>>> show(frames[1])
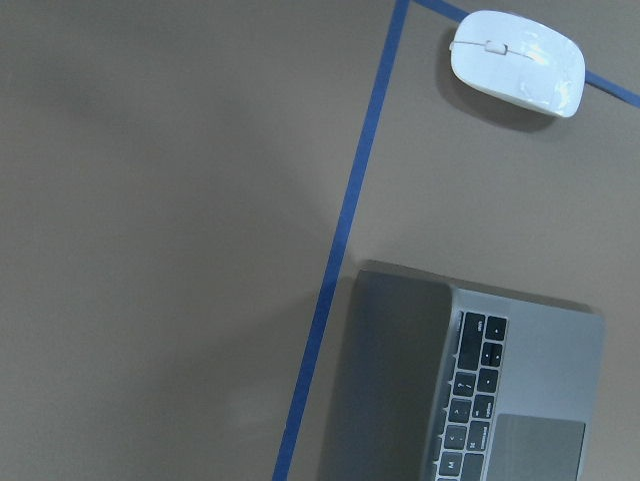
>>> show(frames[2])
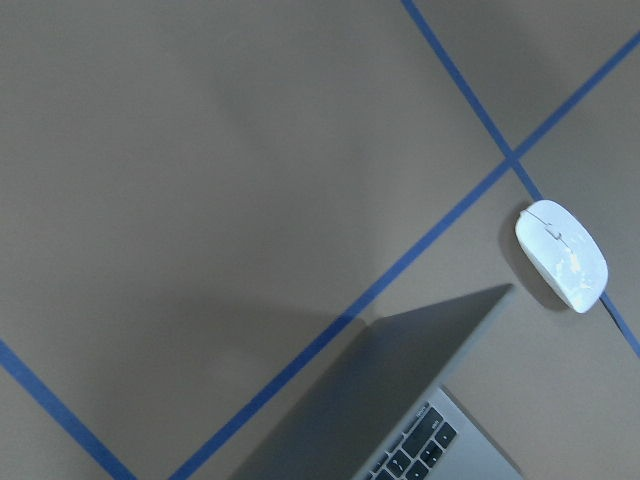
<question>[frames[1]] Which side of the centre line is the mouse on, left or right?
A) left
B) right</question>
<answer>B</answer>
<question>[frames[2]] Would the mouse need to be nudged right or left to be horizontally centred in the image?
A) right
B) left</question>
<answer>B</answer>
